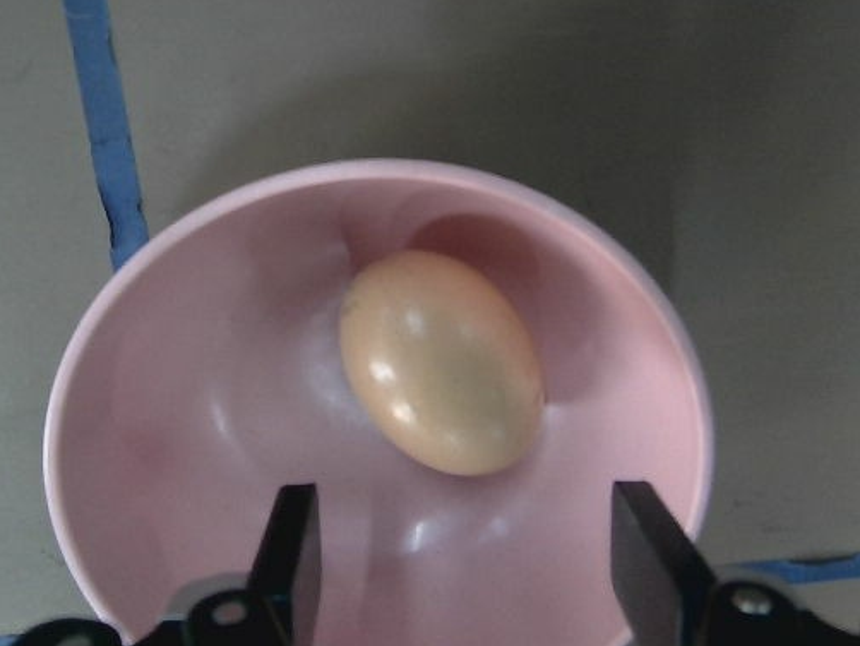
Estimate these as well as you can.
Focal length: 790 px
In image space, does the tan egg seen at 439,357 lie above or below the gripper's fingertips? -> above
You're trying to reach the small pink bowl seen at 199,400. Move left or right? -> left
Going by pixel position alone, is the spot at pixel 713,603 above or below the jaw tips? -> below
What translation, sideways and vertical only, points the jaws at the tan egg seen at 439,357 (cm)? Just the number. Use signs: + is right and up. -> (-0.4, 3.0)
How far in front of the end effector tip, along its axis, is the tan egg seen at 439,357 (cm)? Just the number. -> 1.8
